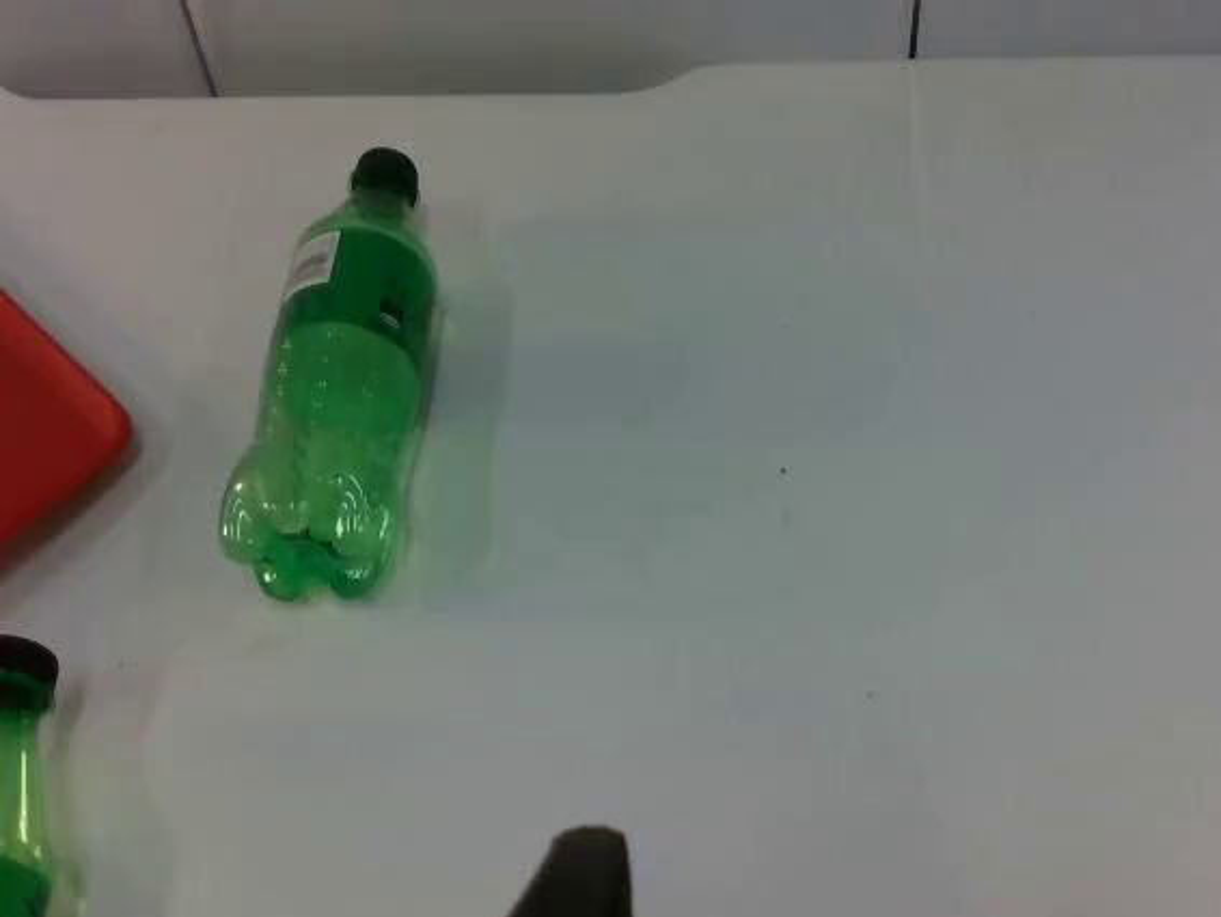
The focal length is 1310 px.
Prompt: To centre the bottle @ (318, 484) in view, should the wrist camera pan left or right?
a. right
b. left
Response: b.

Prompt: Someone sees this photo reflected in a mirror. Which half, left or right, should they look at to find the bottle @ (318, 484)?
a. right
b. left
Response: a.

